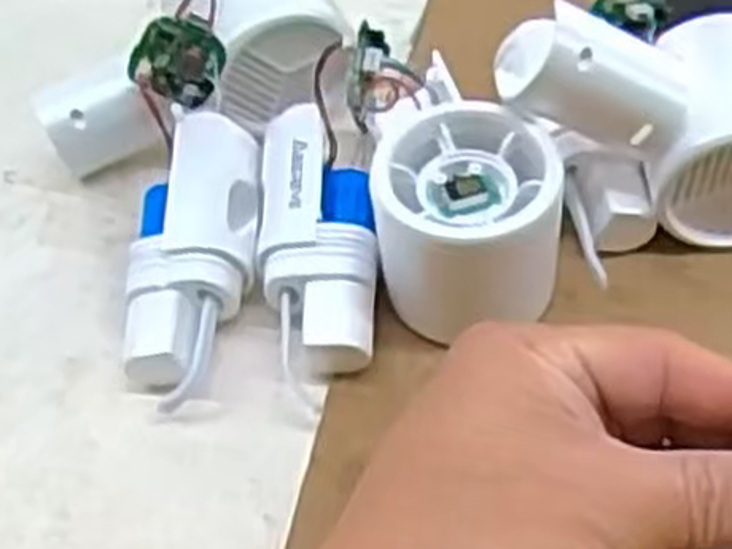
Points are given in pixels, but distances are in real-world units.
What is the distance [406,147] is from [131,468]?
0.131 m

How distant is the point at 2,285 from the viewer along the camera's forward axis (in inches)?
16.76

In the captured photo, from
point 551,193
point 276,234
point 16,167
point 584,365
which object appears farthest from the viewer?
point 16,167

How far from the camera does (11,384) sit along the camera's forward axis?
398 millimetres

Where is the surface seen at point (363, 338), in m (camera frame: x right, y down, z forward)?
(-0.001, 0.020, 0.376)

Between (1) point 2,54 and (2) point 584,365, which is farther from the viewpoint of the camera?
(1) point 2,54

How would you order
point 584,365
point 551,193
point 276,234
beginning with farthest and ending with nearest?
point 276,234 → point 551,193 → point 584,365

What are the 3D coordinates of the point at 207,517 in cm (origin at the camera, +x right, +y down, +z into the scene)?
(-4.7, 7.3, 36.0)

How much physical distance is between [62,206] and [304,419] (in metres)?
0.136

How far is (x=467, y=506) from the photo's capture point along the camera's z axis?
10.34 inches

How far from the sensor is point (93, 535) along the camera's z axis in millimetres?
359

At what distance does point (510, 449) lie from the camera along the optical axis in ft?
0.869

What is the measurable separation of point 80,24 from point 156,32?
0.119 metres

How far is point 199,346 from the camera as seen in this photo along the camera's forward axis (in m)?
0.382

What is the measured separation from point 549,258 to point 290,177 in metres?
0.089

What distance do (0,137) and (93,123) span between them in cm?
6.0

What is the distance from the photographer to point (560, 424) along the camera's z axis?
10.59 inches

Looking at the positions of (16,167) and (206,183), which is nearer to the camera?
(206,183)

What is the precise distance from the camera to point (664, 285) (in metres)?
0.399

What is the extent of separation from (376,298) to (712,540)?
0.511 feet

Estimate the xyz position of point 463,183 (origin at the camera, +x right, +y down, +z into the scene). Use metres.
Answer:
(0.031, -0.028, 0.372)

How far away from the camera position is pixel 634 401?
11.41 inches

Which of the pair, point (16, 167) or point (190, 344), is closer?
point (190, 344)
